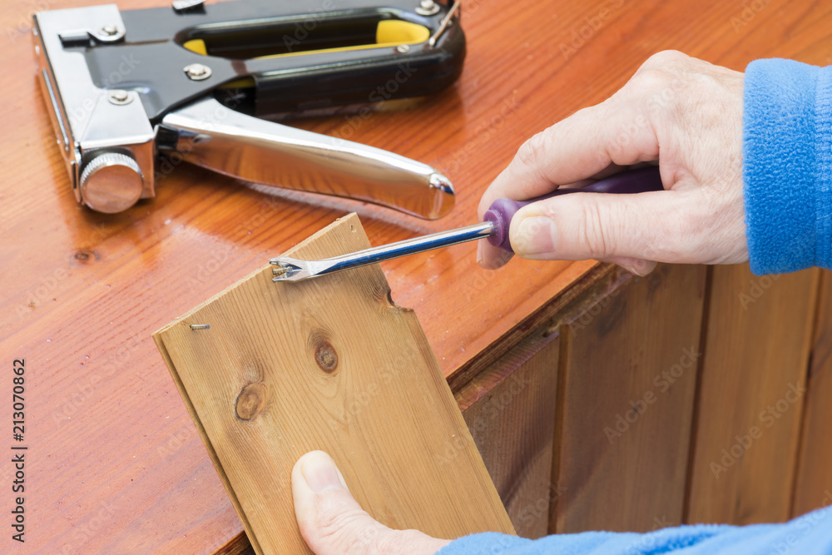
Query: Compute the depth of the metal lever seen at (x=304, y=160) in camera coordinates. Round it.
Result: 57 centimetres
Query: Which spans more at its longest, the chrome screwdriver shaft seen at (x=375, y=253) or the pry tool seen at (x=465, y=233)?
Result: The pry tool
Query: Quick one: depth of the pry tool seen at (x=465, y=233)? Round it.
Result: 51 centimetres
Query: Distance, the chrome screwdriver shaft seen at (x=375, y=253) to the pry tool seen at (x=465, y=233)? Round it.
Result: 4 centimetres
